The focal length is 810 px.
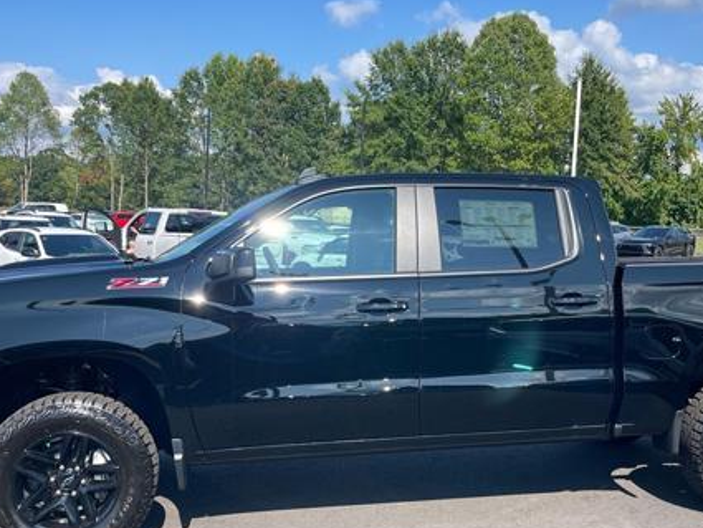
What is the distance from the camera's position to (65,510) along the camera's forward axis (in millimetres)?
4099

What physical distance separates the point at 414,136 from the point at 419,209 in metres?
49.8

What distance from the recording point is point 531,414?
173 inches

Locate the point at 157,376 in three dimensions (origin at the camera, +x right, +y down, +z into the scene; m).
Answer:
(-0.96, 0.56, 4.09)

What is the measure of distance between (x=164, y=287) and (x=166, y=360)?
36cm

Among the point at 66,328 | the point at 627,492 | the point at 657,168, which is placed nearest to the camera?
the point at 66,328

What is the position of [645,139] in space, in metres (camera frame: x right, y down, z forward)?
(19.38, -8.18, 52.63)

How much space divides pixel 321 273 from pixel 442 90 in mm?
52065

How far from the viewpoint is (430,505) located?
15.8 feet

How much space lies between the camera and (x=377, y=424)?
4.24 meters

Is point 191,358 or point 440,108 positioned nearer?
point 191,358

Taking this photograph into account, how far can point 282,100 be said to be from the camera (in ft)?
227

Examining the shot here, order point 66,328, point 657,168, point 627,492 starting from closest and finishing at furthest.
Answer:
point 66,328
point 627,492
point 657,168

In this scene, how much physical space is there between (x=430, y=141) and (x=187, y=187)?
24271mm

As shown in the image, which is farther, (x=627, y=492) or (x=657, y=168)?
(x=657, y=168)

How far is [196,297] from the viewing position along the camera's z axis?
13.5ft

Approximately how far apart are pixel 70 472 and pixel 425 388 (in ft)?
6.04

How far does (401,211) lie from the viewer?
4.42m

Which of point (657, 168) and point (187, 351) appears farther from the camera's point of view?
point (657, 168)

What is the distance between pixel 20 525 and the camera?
4.02 meters

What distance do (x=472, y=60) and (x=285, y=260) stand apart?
165 ft

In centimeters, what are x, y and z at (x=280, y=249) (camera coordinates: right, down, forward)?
(-37, -8, 431)

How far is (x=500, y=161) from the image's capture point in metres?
47.3
